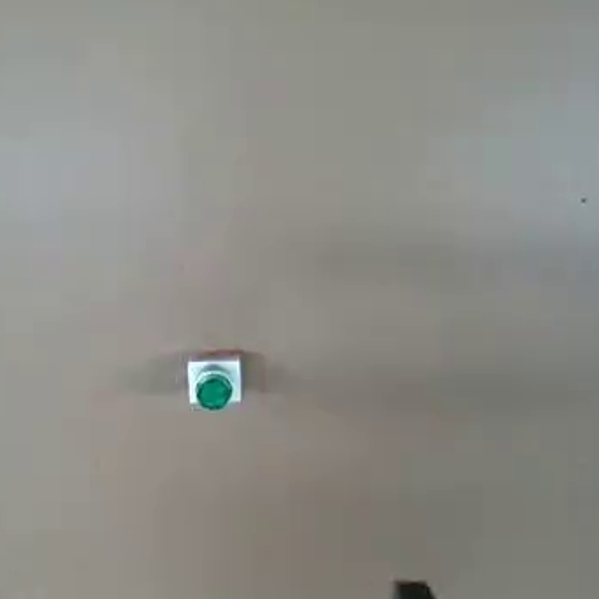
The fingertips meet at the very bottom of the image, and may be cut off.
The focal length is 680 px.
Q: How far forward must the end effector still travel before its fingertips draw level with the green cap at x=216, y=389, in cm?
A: 30.9 cm along the approach axis.
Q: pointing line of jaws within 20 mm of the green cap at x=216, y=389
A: Yes.
